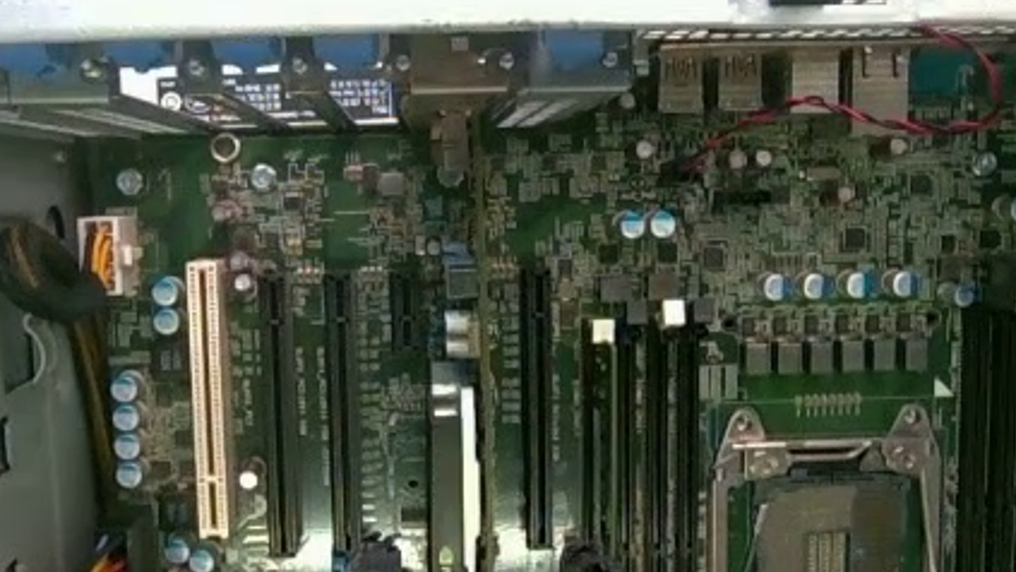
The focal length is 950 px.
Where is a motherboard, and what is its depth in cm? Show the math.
Location: (656, 323)
Edges: (119, 485), (963, 407)
Span in pixels = √((963 - 119)² + (485 - 407)²) = 848 px
Physical span ≈ 27.3 cm
Depth = focal length × physical span / span in pixels = 950 × 27.3 / 848 = 30.6 cm
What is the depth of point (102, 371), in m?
0.297
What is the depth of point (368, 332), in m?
0.300
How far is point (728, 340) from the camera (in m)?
0.303
